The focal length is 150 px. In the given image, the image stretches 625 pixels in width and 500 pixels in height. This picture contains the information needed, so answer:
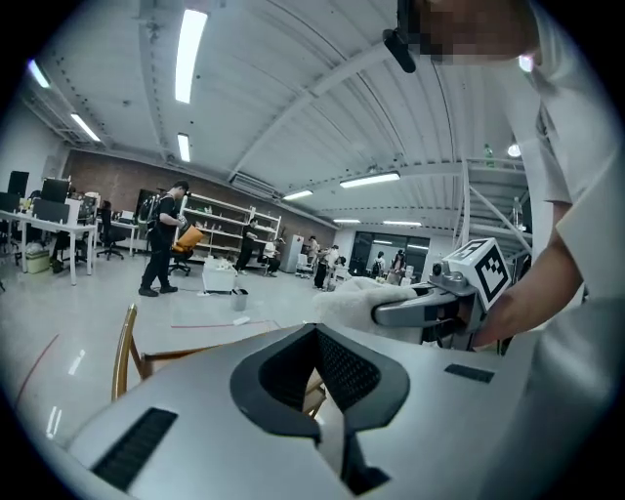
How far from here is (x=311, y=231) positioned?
6090 mm

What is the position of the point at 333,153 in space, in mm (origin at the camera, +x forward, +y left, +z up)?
(2438, -409, 1826)

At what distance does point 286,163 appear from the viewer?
10.010 feet

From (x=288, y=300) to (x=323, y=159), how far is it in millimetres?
2910

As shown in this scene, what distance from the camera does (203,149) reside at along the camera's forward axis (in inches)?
103.85

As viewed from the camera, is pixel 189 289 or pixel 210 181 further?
pixel 210 181

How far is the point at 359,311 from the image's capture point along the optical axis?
175 mm

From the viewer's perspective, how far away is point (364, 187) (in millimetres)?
3386

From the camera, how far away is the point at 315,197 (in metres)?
4.79

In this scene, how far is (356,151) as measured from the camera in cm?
223.3

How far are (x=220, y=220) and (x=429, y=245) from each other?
6930mm

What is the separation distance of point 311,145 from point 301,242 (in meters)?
3.64

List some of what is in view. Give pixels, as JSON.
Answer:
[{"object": "cloth", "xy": [352, 298]}]

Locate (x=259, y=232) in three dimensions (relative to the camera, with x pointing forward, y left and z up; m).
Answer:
(4.862, 1.782, 0.645)

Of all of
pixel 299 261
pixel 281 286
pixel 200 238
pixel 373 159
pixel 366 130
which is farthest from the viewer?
pixel 299 261

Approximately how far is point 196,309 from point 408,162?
3979 mm

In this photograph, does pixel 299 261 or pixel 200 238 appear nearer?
pixel 200 238

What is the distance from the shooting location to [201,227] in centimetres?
359.5
